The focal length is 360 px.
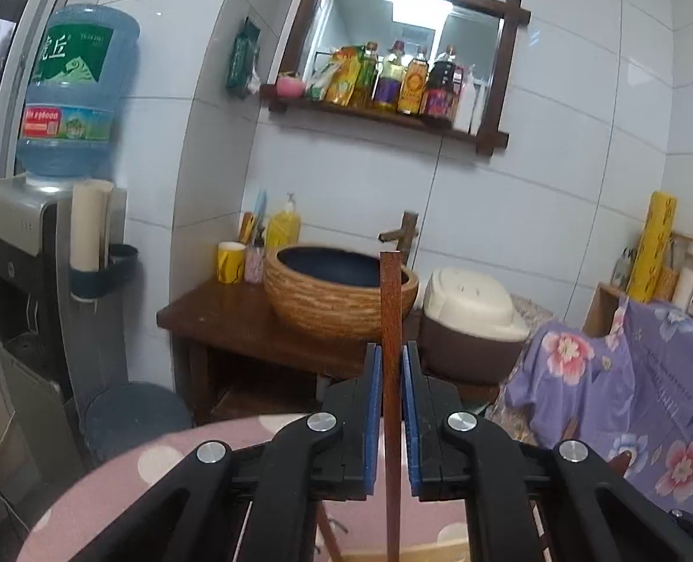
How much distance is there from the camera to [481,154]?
3.286 feet

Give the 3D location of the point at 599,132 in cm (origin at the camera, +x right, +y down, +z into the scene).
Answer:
(85.2, -50.7, 92.0)

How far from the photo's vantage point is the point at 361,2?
2.987 feet

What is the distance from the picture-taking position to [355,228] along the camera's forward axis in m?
1.11

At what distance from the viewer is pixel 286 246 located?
0.96 meters

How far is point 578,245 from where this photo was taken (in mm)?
1042

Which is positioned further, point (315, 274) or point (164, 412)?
point (315, 274)

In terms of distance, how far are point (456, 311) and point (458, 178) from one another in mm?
552

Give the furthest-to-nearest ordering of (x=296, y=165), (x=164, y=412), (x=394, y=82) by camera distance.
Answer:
(x=296, y=165)
(x=394, y=82)
(x=164, y=412)

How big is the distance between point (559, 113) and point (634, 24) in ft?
1.99

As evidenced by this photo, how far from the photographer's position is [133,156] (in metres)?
0.72

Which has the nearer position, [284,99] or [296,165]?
[284,99]

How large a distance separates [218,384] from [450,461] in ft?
2.98

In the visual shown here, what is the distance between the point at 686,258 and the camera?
28.24 inches

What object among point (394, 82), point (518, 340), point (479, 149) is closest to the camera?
point (518, 340)

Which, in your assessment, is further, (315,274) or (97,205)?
(315,274)

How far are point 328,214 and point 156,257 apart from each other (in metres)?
0.55

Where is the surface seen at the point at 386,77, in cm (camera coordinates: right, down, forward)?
(10.0, -58.1, 90.3)

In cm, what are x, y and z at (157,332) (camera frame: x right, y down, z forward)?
(-49.9, 13.9, 84.3)

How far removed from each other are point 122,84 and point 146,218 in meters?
0.34

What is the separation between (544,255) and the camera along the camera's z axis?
3.503 ft

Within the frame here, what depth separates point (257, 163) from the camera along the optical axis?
1.09 metres

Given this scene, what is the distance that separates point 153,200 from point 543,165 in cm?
113.6
